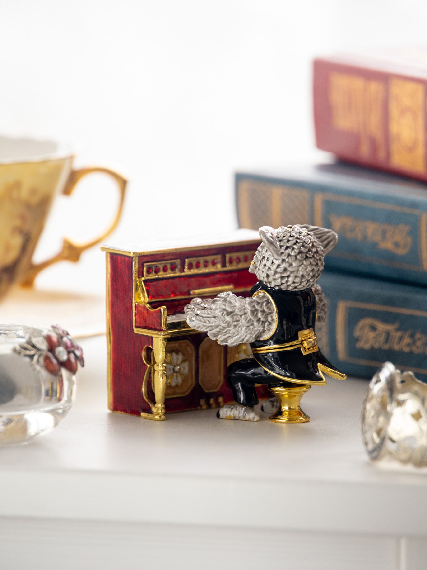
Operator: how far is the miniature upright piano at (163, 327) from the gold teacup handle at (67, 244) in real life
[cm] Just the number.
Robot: 11.5
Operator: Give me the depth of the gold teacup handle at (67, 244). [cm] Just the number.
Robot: 45.8
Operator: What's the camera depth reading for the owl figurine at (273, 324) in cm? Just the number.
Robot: 35.2
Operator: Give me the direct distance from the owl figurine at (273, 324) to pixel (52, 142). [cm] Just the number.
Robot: 16.0
